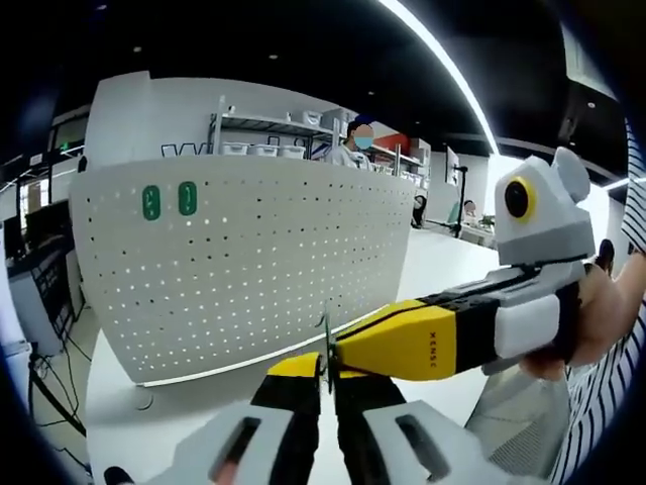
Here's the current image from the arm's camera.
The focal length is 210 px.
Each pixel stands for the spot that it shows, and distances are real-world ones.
pixel (339, 297) distance from pixel (278, 419) = 16.5 in
pixel (328, 428) or pixel (370, 428) nearer camera = pixel (370, 428)
measured distance the white perforated pegboard at (252, 273) to pixel (370, 428) = 12.0 in
measured depth of the white perforated pegboard at (252, 273) = 12.7 in
front-most of pixel (278, 419), pixel (339, 297) = pixel (278, 419)
farthest of pixel (391, 81) and pixel (240, 144) = pixel (391, 81)
